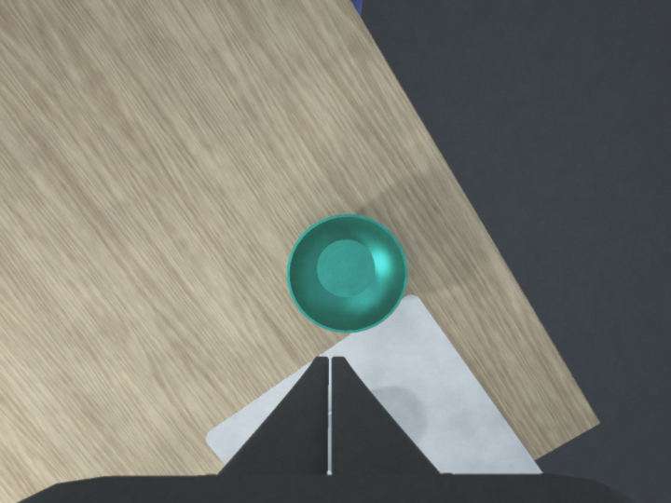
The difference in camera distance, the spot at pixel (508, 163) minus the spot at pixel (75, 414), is eighty-five centimetres.
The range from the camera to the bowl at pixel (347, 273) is thirty-six centimetres.
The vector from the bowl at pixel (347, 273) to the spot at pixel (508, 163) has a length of one hundred fifteen centimetres.
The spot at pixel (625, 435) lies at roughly one hundred thirty-eight centimetres from the camera.
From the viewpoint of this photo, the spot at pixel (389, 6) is one hundred seventeen centimetres away.
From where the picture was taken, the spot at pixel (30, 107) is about thirty-four centimetres away.
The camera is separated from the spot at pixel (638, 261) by one hundred twenty-nine centimetres.
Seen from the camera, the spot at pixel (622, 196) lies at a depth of one hundred twenty-six centimetres.
